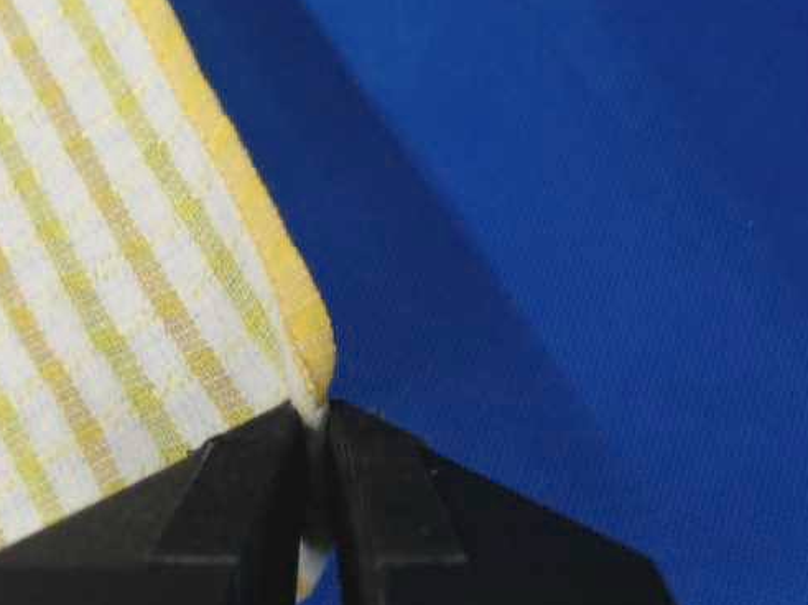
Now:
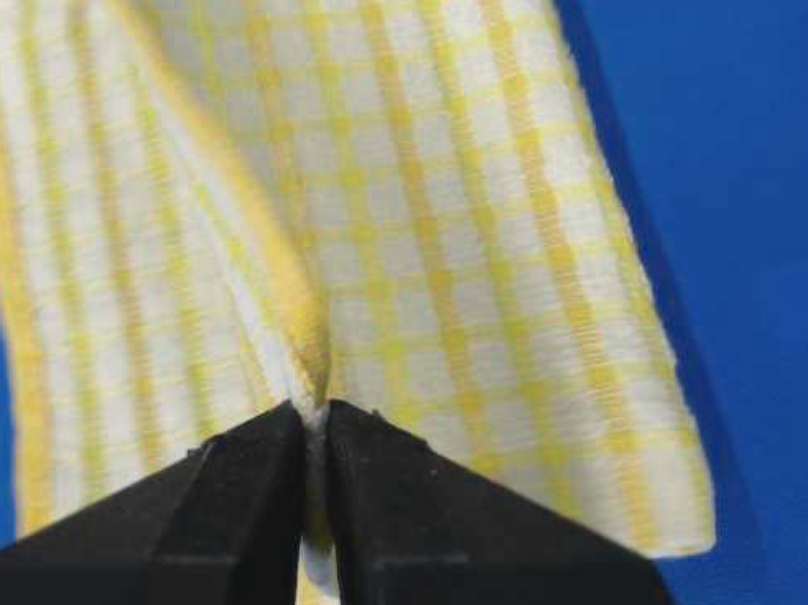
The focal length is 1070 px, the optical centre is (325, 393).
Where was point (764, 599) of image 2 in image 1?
out of view
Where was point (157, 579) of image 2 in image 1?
on the gripper
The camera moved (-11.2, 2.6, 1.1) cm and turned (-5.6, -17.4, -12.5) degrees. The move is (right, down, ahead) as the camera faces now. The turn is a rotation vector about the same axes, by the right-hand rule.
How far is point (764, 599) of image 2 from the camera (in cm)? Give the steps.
Same point in image 1: out of view, so can't triangulate
Depth by eye ≈ 20.2 cm
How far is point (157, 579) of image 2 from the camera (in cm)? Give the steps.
Same point in image 1: it moves with the camera, so can't triangulate
Depth by eye ≈ 8.1 cm
